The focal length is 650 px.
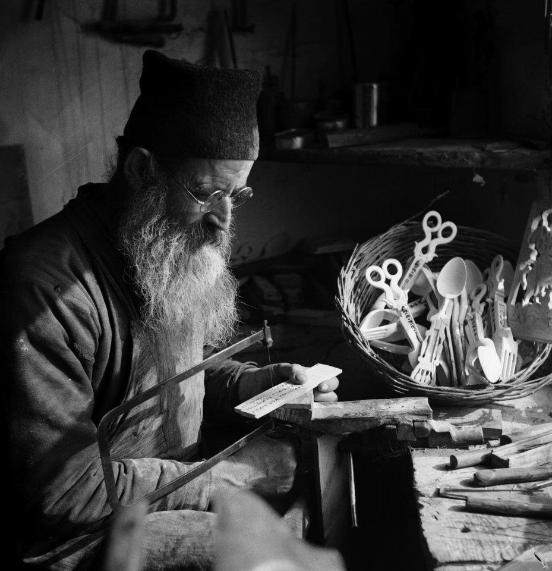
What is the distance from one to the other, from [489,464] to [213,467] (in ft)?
2.98

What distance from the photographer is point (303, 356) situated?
4051 millimetres

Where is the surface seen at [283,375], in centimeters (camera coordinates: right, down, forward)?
(3, 32, 237)

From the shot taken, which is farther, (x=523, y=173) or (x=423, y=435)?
(x=523, y=173)

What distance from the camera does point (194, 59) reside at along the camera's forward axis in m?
4.40

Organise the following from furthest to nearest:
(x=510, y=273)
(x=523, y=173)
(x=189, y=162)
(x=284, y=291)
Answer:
1. (x=284, y=291)
2. (x=523, y=173)
3. (x=510, y=273)
4. (x=189, y=162)

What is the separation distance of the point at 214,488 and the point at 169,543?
0.93 feet

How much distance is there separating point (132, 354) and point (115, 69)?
267 centimetres

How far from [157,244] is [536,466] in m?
1.38

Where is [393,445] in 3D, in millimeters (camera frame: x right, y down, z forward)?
(415, 568, 2312)

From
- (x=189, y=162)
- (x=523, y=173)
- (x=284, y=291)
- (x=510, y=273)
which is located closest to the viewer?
(x=189, y=162)

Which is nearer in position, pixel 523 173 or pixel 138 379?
pixel 138 379

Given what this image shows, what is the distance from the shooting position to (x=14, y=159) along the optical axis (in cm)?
385

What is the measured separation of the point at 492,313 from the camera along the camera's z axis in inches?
105

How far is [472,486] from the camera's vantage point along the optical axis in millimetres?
2004

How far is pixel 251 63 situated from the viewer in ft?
15.3

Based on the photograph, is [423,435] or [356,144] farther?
[356,144]

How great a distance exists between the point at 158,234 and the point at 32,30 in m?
2.35

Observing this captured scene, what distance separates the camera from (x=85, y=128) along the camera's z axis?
4.11 m

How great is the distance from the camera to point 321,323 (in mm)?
4484

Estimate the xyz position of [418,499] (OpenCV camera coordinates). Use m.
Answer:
(0.43, 0.65, 1.98)

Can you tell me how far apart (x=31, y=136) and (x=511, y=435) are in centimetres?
314

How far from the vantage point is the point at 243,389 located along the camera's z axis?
246 cm
